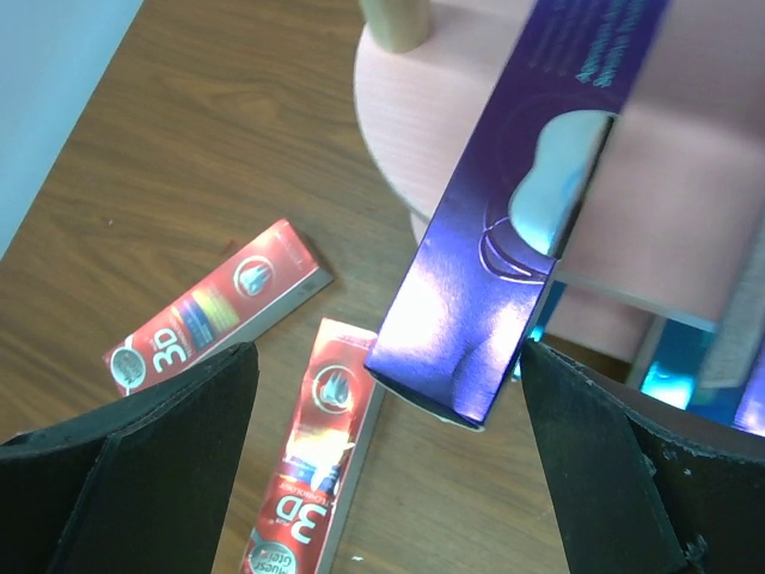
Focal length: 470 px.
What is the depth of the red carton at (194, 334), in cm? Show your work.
Real size ~ 19.2 cm
Opposite edges: (121, 390), (307, 248)
Apparent size = sqrt((307 - 121)**2 + (390 - 248)**2) = 234 px
Depth = focal length * real size / apparent size = 470 * 19.2 / 234 = 38.6 cm
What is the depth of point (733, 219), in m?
0.175
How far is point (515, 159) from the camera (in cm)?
14.7
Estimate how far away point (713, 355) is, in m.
0.154
